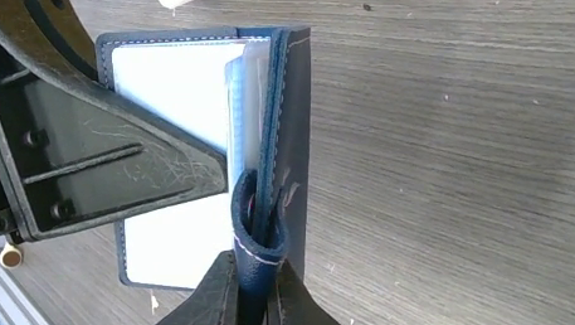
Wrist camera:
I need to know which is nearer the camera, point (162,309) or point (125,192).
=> That would be point (125,192).
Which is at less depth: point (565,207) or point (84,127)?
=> Point (84,127), it seems.
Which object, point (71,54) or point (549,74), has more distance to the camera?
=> Point (549,74) sits farther back.
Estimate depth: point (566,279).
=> It's about 231 millimeters away.
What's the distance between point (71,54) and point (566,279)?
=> roughly 226 millimeters
